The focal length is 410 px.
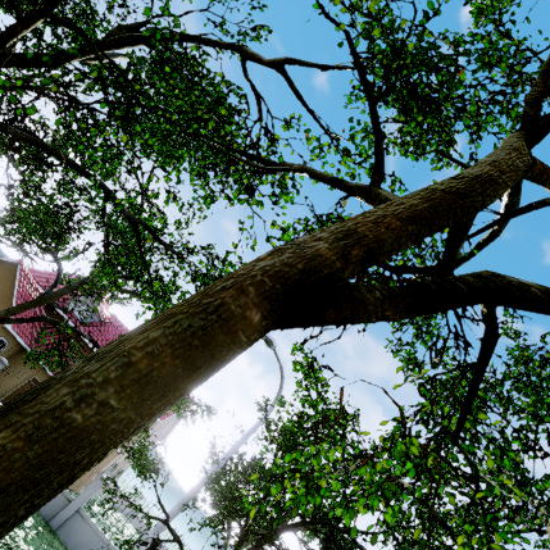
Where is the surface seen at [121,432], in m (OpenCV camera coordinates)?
(-0.71, 0.74, 2.04)

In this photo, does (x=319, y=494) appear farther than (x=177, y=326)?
Yes

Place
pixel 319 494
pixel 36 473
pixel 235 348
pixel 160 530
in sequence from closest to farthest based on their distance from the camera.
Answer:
pixel 36 473 → pixel 235 348 → pixel 319 494 → pixel 160 530

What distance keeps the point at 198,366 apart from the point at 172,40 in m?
6.09

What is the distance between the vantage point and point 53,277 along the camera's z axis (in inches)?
1387

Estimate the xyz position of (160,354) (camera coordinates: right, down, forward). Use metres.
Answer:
(-0.55, 0.39, 2.12)

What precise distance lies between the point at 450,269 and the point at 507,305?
1.40 m

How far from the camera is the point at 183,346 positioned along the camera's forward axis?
216 centimetres

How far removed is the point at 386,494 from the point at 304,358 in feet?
29.3

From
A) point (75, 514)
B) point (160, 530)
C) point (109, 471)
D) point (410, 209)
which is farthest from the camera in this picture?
point (109, 471)

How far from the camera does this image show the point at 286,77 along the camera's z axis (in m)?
9.49

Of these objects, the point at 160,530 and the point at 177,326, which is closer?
the point at 177,326

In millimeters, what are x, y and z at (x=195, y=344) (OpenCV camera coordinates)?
(-397, 356, 2185)

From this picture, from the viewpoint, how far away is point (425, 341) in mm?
13244

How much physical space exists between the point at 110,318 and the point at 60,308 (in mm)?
16441

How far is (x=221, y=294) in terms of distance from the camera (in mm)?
2337

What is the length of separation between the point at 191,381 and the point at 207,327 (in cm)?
28

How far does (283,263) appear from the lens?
251 centimetres

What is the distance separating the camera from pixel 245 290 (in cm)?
236

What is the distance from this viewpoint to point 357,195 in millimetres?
5574

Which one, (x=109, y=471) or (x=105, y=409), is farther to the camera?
(x=109, y=471)

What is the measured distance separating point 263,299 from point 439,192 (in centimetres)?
172

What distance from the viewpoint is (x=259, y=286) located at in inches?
94.2
